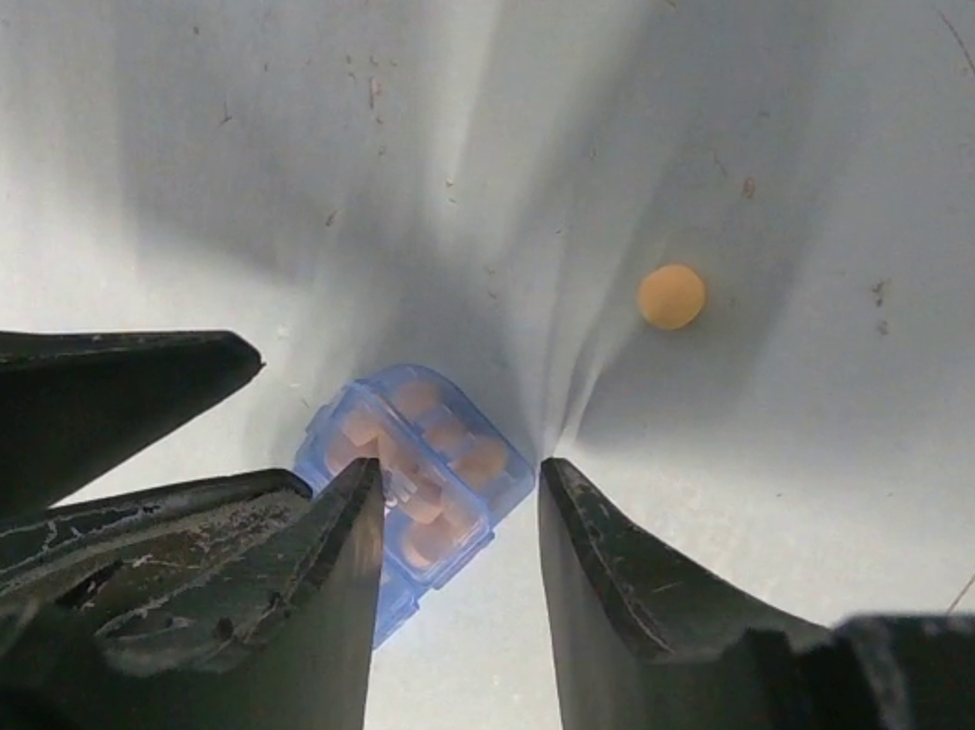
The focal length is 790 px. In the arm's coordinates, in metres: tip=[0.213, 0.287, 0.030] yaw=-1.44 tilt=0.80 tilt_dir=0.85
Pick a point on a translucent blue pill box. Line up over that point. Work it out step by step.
Translucent blue pill box: at (401, 418)
Where the gripper would land: (465, 472)
Gap right in the image: about -0.016 m
Gap up in the image: about 0.007 m
Image right, in the arm's axes = (cos(yaw), sin(yaw)) = (cos(-1.44), sin(-1.44)) = (0.130, -0.991)
Image up, in the arm's axes = (-sin(yaw), cos(yaw)) = (0.991, 0.130)
Move = gap right * image right + gap up * image up = -0.016 * (0.130, -0.991) + 0.007 * (0.991, 0.130) = (0.005, 0.017) m
Target = tip + move = (0.213, 0.287) + (0.005, 0.017) = (0.218, 0.304) m
Length of the move = sqrt(0.005^2 + 0.017^2) = 0.018 m
Lined up before the move (within 0.02 m)? 0.018 < 0.02, so yes
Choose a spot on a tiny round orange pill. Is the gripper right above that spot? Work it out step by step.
Tiny round orange pill: at (672, 293)
Where the gripper would land: (465, 472)
Gap right in the image: about 0.034 m
Gap up in the image: about 0.037 m
Image right, in the arm's axes = (cos(yaw), sin(yaw)) = (cos(-1.44), sin(-1.44)) = (0.130, -0.991)
Image up, in the arm's axes = (-sin(yaw), cos(yaw)) = (0.991, 0.130)
Move = gap right * image right + gap up * image up = 0.034 * (0.130, -0.991) + 0.037 * (0.991, 0.130) = (0.041, -0.029) m
Target = tip + move = (0.213, 0.287) + (0.041, -0.029) = (0.254, 0.258) m
Length of the move = sqrt(0.041^2 + (-0.029)^2) = 0.050 m
Lined up (within 0.02 m)? 0.050 >= 0.02, so no
